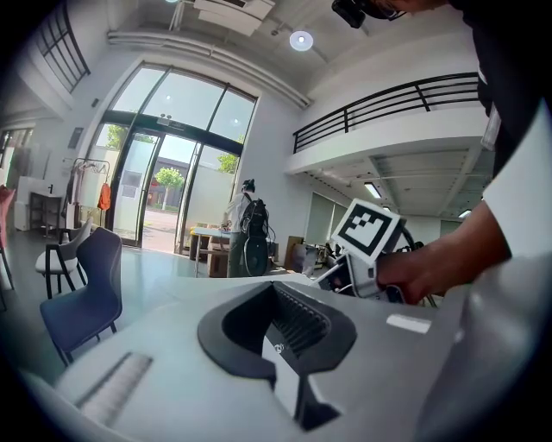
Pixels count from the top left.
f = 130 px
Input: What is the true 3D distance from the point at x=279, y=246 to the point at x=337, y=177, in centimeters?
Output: 262.6 centimeters
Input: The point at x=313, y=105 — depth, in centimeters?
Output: 311.9 centimeters
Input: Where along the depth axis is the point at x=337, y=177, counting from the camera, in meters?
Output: 3.499 meters
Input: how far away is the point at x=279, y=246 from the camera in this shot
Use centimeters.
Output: 348.7 centimeters
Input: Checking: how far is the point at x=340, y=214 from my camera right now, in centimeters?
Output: 499.5 centimeters
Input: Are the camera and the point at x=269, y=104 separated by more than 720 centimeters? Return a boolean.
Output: False
